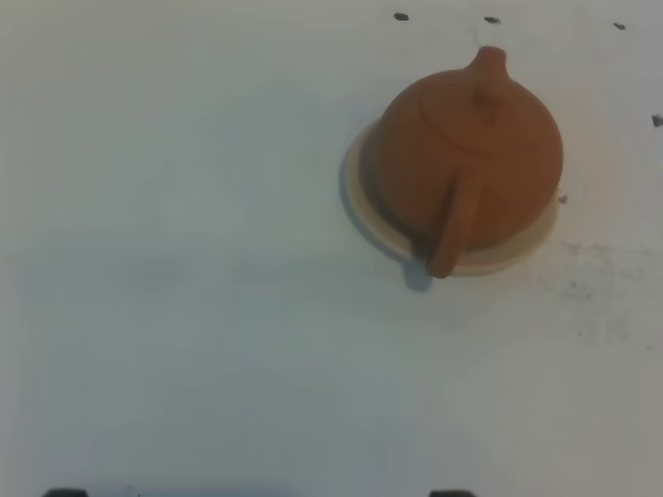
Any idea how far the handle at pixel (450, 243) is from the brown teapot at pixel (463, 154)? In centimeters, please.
3.9cm.
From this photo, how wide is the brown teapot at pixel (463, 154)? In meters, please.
0.085m.
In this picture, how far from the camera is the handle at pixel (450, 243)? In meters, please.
0.369m.
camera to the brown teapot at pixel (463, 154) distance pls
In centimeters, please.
36.2cm.
